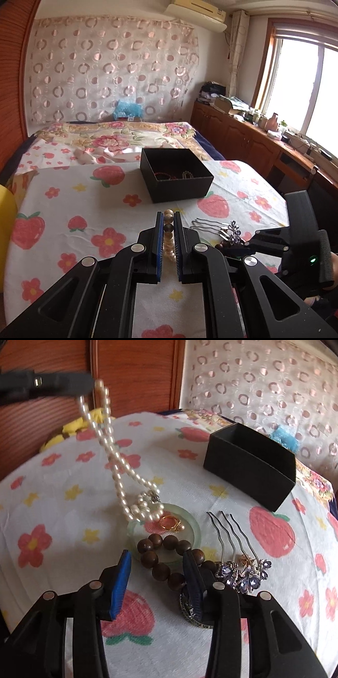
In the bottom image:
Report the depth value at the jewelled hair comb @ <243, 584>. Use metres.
0.108 m.

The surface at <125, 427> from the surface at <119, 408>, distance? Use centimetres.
67.1 cm.

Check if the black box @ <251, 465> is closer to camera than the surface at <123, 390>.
Yes.

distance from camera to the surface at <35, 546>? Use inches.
4.9 in.

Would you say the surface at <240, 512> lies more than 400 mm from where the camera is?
No.

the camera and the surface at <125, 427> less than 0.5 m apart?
Yes.

